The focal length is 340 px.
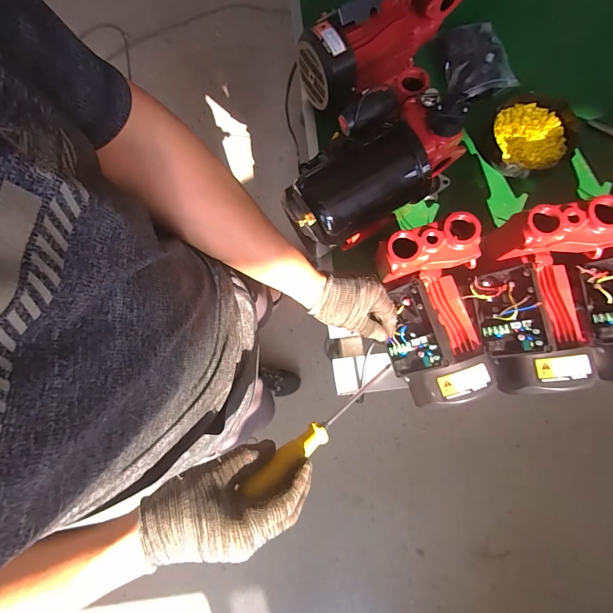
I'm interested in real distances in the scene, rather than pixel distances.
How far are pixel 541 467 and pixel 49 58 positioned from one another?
4.986 ft

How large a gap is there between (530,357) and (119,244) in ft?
1.639

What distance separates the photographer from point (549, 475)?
114.0 cm

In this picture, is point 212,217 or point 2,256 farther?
point 212,217

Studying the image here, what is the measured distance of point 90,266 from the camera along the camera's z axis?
196 millimetres

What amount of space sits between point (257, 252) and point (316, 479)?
1.150 metres

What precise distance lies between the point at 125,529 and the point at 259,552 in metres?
1.199

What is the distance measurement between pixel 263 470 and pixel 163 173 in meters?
0.295

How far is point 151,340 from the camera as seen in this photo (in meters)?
0.252

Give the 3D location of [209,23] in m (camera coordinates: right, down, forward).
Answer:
(-0.464, -1.357, 1.610)

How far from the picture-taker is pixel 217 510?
11.17 inches

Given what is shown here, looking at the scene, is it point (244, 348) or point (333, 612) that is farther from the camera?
point (333, 612)

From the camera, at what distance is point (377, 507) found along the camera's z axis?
1.223 metres

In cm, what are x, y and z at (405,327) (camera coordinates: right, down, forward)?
(14.3, 3.1, 48.2)

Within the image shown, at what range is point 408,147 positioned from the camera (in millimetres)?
417

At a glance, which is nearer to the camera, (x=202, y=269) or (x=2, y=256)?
(x=2, y=256)

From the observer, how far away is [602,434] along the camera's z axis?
3.707 feet

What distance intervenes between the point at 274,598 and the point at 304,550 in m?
0.184

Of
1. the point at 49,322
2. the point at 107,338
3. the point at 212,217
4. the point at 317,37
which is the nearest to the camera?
the point at 49,322

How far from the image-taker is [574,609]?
3.530 feet

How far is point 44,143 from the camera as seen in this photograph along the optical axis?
6.62 inches

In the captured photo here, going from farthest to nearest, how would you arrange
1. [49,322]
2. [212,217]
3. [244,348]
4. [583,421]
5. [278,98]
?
[278,98] → [583,421] → [244,348] → [212,217] → [49,322]

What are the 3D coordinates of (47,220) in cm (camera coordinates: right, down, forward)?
(-13.2, -4.4, 17.1)
